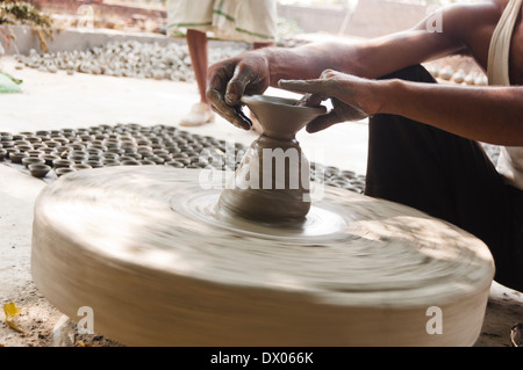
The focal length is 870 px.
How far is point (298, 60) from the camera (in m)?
2.101
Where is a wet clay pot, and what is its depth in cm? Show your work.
Location: (272, 165)
Opposite edges: (262, 220), (286, 99)
Span in pixels = √((286 − 262)² + (220 − 99)²) = 123 px
Real span ≈ 25.2 cm
Depth = focal length × real span / span in pixels = 870 × 25.2 / 123 = 178.2 cm
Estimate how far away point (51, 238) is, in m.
1.510
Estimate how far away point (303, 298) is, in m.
1.392
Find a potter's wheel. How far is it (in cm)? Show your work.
Location: (251, 267)
Opposite edges: (35, 242), (488, 291)
Span in pixels = √((488 − 35)² + (291 − 242)²) = 456 px
Real span ≈ 78.1 cm
Depth = focal length × real span / span in pixels = 870 × 78.1 / 456 = 149.0 cm
